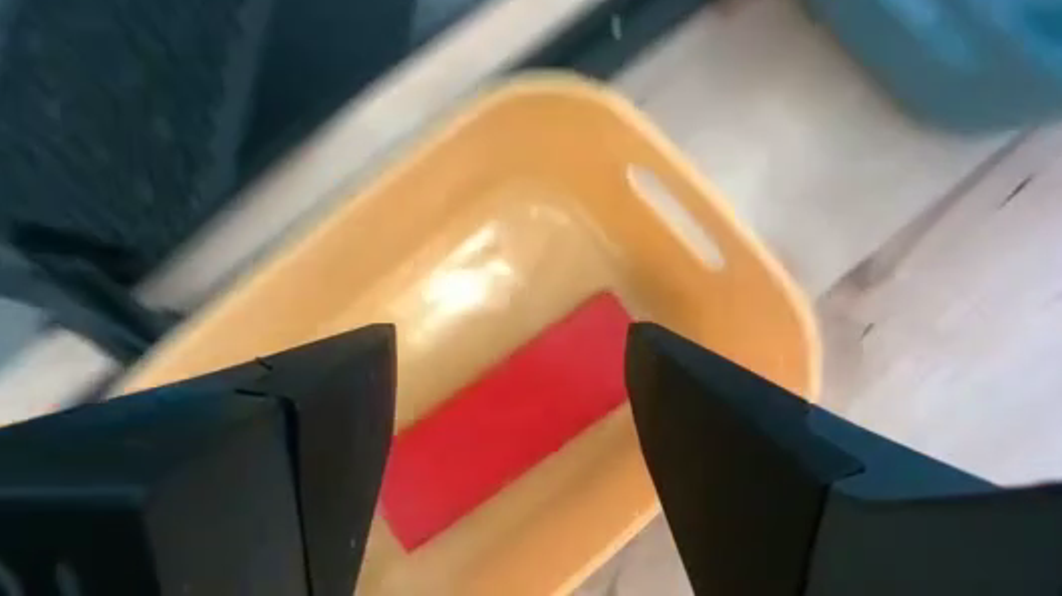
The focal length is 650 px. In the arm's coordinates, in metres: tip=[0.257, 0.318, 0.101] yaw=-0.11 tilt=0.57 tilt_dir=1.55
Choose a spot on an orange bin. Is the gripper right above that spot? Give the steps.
Orange bin: at (547, 205)
Where the gripper would land: (504, 369)
Offset right in the picture ~ 0.014 m
Offset up in the picture ~ 0.051 m
Picture right, in the arm's axes = (cos(yaw), sin(yaw)) = (cos(-0.11), sin(-0.11)) = (0.994, -0.110)
Picture up, in the arm's axes = (-sin(yaw), cos(yaw)) = (0.110, 0.994)
Move = offset right * picture right + offset up * picture up = 0.014 * (0.994, -0.110) + 0.051 * (0.110, 0.994) = (0.020, 0.049) m
New position = tip + move = (0.257, 0.318) + (0.020, 0.049) = (0.277, 0.367) m
Length of the move = sqrt(0.020**2 + 0.049**2) = 0.053 m
Lined up (within 0.02 m)? 0.053 >= 0.02, so no
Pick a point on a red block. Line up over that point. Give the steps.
Red block: at (551, 392)
Where the gripper would land: (504, 369)
Offset right in the picture ~ 0.013 m
Offset up in the picture ~ -0.007 m
Picture right, in the arm's axes = (cos(yaw), sin(yaw)) = (cos(-0.11), sin(-0.11)) = (0.994, -0.110)
Picture up, in the arm's axes = (-sin(yaw), cos(yaw)) = (0.110, 0.994)
Move = offset right * picture right + offset up * picture up = 0.013 * (0.994, -0.110) + (-0.007) * (0.110, 0.994) = (0.012, -0.008) m
New position = tip + move = (0.257, 0.318) + (0.012, -0.008) = (0.269, 0.310) m
Length of the move = sqrt(0.012**2 + (-0.008)**2) = 0.014 m
Lined up before the move (within 0.02 m)? 0.014 < 0.02, so yes
